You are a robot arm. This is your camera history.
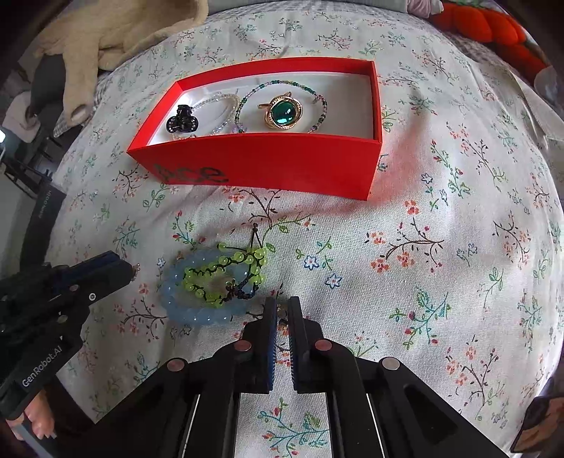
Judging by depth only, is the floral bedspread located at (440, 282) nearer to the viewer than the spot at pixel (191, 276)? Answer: yep
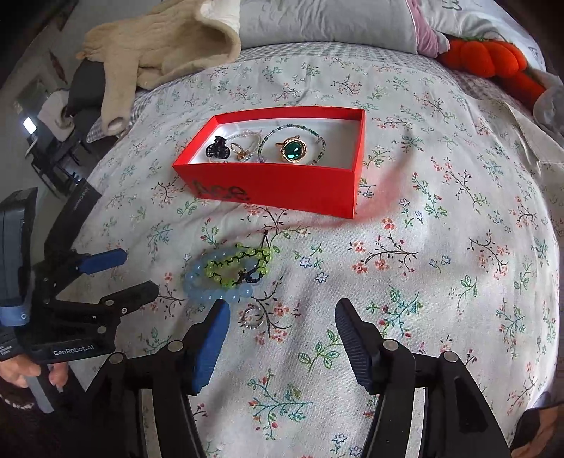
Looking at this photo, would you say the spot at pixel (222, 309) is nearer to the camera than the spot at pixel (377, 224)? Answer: yep
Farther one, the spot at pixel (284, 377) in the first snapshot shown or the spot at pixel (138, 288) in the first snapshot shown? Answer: the spot at pixel (138, 288) in the first snapshot shown
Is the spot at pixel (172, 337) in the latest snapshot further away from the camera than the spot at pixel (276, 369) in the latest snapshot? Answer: yep
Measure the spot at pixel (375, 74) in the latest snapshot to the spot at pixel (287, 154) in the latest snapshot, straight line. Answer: 315 mm
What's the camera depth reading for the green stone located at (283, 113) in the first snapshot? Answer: 109 mm
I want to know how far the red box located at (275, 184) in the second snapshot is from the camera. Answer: 170 mm
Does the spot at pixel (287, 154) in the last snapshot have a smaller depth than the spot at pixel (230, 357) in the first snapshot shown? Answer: nope
